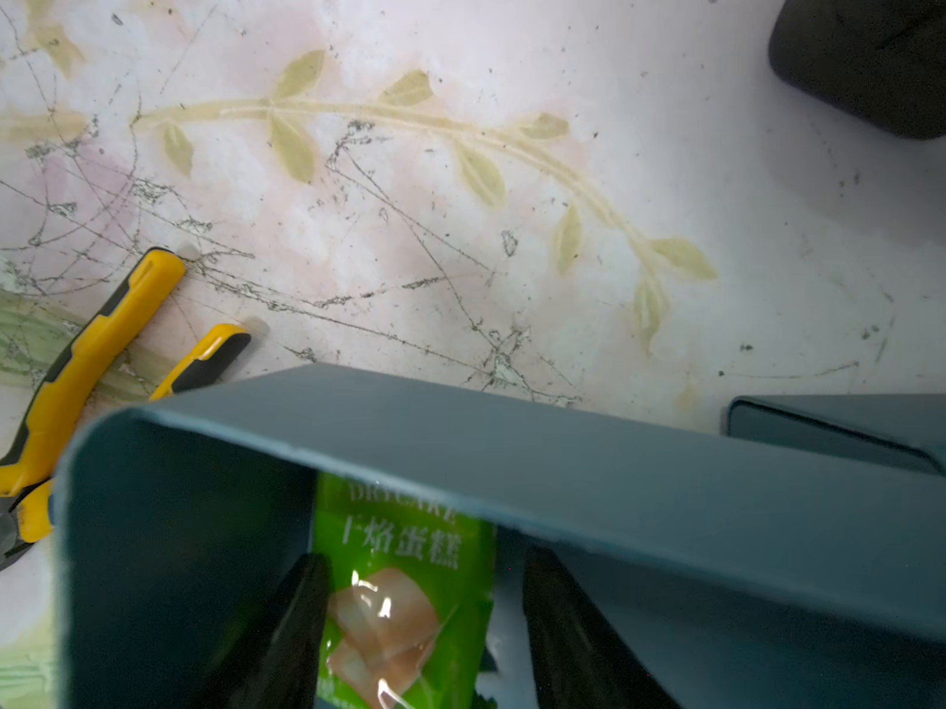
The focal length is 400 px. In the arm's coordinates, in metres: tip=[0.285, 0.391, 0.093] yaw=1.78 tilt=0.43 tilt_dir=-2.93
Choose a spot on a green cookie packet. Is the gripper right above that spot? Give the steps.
Green cookie packet: pixel (402, 601)
Spot straight below the gripper: (425, 575)
Error right in the picture ≈ -0.005 m
Error up in the picture ≈ -0.004 m
Picture right, in the arm's axes = (cos(yaw), sin(yaw)) = (cos(1.78), sin(1.78)) = (-0.208, 0.978)
Picture up, in the arm's axes = (-sin(yaw), cos(yaw)) = (-0.978, -0.208)
Move = error right * picture right + error up * picture up = -0.005 * (-0.208, 0.978) + (-0.004) * (-0.978, -0.208) = (0.005, -0.004) m
Target = tip + move = (0.285, 0.391) + (0.005, -0.004) = (0.290, 0.387) m
Length of the move = sqrt(0.005^2 + (-0.004)^2) = 0.006 m
Lined up (within 0.02 m)? 0.006 < 0.02, so yes
